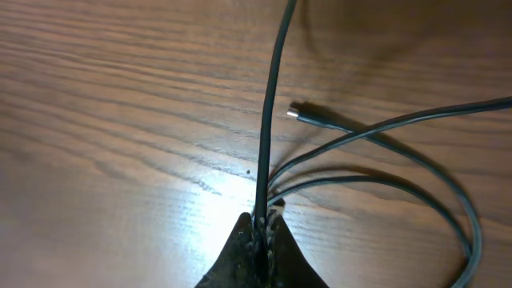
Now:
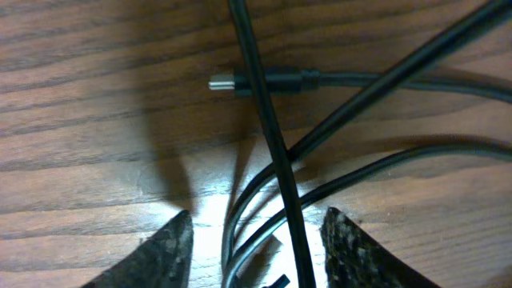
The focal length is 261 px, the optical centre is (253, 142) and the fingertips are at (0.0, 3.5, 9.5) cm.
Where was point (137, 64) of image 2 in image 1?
[260, 91]
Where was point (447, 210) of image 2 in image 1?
[389, 224]
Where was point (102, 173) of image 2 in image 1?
[219, 133]
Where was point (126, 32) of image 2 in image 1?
[263, 77]
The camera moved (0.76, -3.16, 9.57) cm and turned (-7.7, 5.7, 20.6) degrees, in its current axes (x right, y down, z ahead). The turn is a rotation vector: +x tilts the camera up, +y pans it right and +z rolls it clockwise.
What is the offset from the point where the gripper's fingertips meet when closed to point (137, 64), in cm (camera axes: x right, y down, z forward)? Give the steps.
Same point in image 1: (260, 91)
Lens distortion: small
Corrected for the turn = (260, 91) rotated by (7.7, -5.7, -20.6) degrees = (209, 59)
Shift in x = 209 − 137 = 72 px
Pixels from centre = 209 − 253 = -44 px
Depth = (focal length × move right − pixels from centre × move ahead) / shift = (261 × 0.76 − (-44) × 9.57) / 72 = (198.36 − (-421.08)) / 72 = 619.44 / 72 = 8.6 cm
Right of the camera = (x − centre x) × depth / focal length = (137 − 253) × 8.6 / 261 = -3.8 cm
Down from the camera = (y − centre y) × depth / focal length = (64 − 142) × 8.6 / 261 = -2.6 cm
From the fingertips = (right, down, depth) − fingertips = (-3.8, -2.6, 8.6) − (0.0, 3.5, 9.5) = (-3.8, -6.1, -0.9) cm
Would closing now pinch that exact spot? no
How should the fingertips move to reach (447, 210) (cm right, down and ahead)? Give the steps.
Same point in image 1: (389, 224)
Lens distortion: small
Corrected for the turn = (389, 224) rotated by (7.7, -5.7, -20.6) degrees = (368, 140)
Shift in x = 368 − 447 = -79 px
Pixels from centre = 368 − 253 = 115 px
Depth = (focal length × move right − pixels from centre × move ahead) / shift = (261 × 0.76 − 115 × 9.57) / (-79) = (198.36 − 1100.55) / (-79) = -902.19 / (-79) = 11.4 cm
Right of the camera = (x − centre x) × depth / focal length = (447 − 253) × 11.4 / 261 = 8.5 cm
Down from the camera = (y − centre y) × depth / focal length = (210 − 142) × 11.4 / 261 = 3.0 cm
From the fingertips = (right, down, depth) − fingertips = (8.5, 3.0, 11.4) − (0.0, 3.5, 9.5) = (8.5, -0.5, 1.9) cm
Would closing now pinch that exact spot? no
